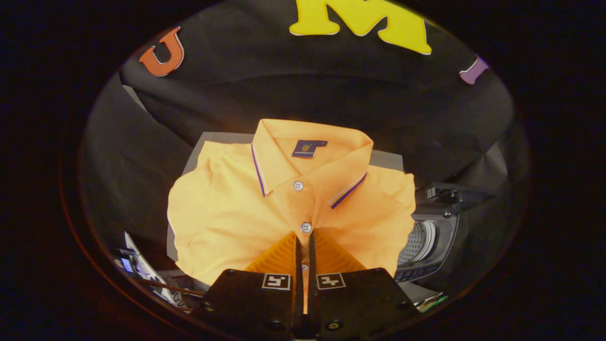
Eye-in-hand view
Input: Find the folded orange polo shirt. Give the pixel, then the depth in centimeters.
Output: 227,208, 16.4 centimeters
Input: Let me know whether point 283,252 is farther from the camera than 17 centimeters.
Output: No
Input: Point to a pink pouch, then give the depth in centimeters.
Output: There isn't a pink pouch in this view.
